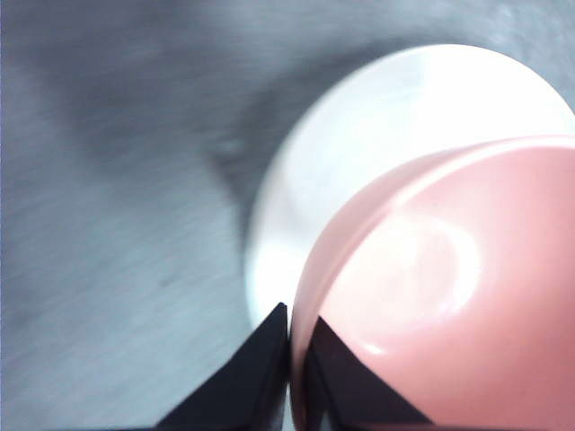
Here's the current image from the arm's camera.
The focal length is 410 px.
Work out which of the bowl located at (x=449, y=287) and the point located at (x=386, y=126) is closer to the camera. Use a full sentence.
Weighing the bowl located at (x=449, y=287) against the point located at (x=386, y=126) for camera distance, the nearer is the bowl.
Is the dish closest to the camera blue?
No, it's pink.
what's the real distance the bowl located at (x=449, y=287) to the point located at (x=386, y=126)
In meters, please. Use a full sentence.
The distance of the bowl located at (x=449, y=287) from the point located at (x=386, y=126) is about 0.090 metres.
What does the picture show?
A pink bowl-like dish held close to dark gripper fingers, above a round white dish on a dark grey surface.
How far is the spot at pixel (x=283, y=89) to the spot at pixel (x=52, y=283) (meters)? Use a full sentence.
The real-world distance between the spot at pixel (x=283, y=89) and the spot at pixel (x=52, y=283) is approximately 0.139 metres.
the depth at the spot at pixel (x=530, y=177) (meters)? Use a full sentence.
From the look of it, the spot at pixel (x=530, y=177) is 0.129 metres from the camera.
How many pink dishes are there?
There is one pink dish.
